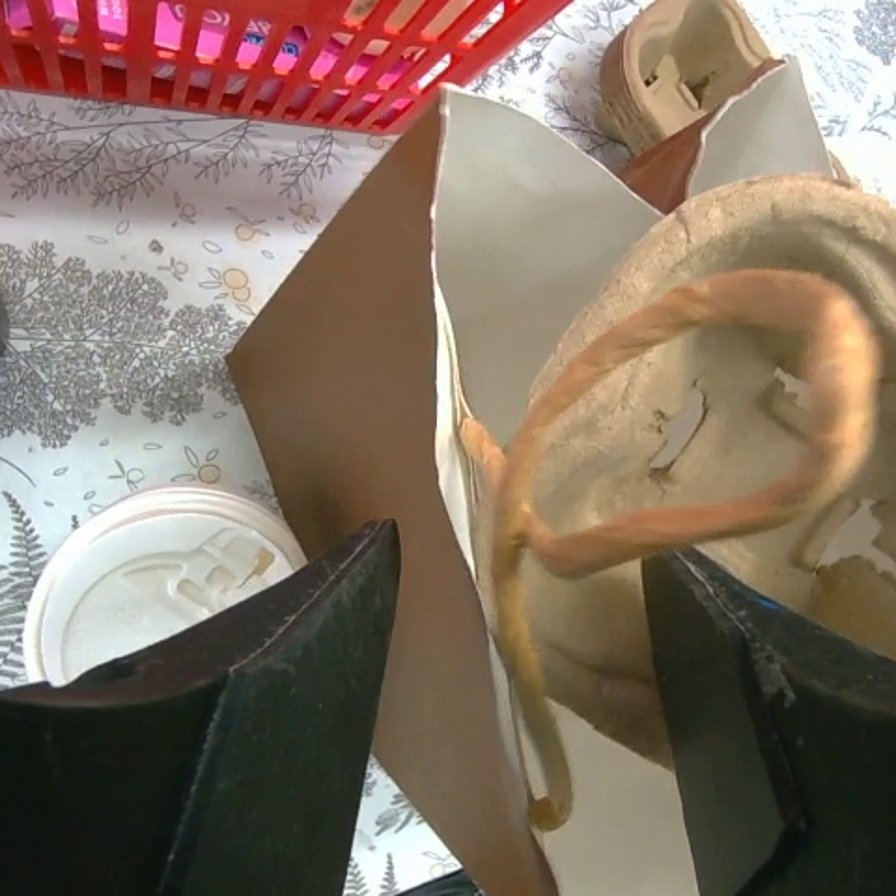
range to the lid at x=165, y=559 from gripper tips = 0.144 meters
